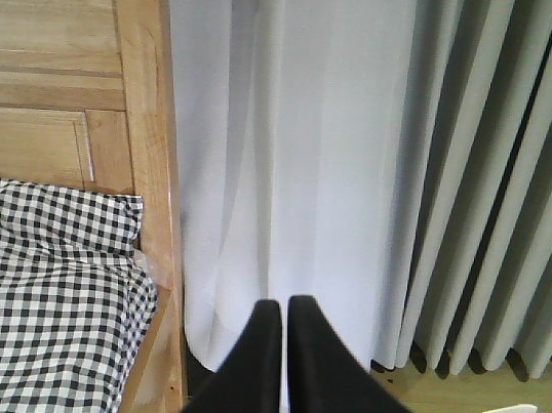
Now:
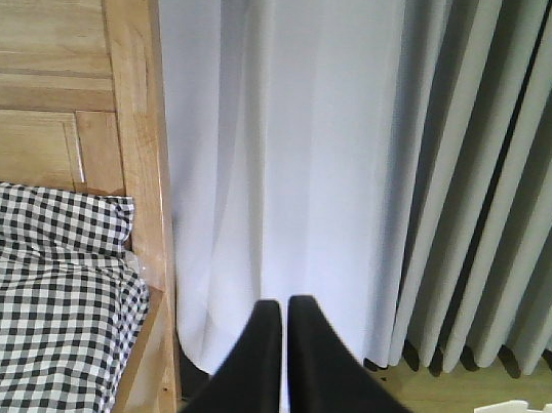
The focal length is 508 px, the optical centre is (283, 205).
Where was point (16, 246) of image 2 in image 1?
[26, 244]
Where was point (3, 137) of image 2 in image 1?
[14, 136]
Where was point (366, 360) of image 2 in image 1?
[373, 361]
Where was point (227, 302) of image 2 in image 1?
[234, 302]
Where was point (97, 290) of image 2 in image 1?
[106, 288]
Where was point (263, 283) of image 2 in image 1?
[270, 284]
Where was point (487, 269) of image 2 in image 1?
[496, 271]
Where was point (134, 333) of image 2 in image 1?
[142, 332]
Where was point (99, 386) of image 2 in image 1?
[106, 384]
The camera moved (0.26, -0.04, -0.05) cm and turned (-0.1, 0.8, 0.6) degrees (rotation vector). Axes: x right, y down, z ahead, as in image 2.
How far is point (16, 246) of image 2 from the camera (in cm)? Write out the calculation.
Same point in image 1: (26, 244)
Lens distortion: small
With the camera's turn undone = (26, 244) rotated by (0.1, -0.8, -0.6) degrees = (17, 246)
Disparity in x = 17 - 16 = 1 px, too small to triangulate
Estimated depth ≈ 79.6 cm
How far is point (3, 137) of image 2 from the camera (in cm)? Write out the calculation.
Same point in image 1: (14, 136)
Lens distortion: small
With the camera's turn undone = (14, 136) rotated by (0.1, -0.8, -0.6) degrees = (4, 137)
Disparity in x = 4 - 3 = 1 px, too small to triangulate
Estimated depth ≈ 82.1 cm
